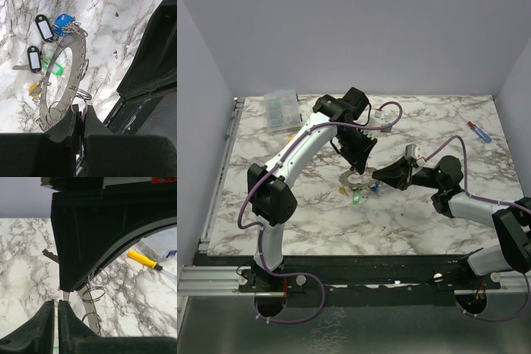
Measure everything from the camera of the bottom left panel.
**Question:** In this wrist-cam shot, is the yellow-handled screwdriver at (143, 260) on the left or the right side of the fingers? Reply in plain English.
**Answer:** Measured against the claw, the yellow-handled screwdriver at (143, 260) lies right.

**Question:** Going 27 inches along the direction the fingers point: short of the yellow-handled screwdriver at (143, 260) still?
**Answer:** no

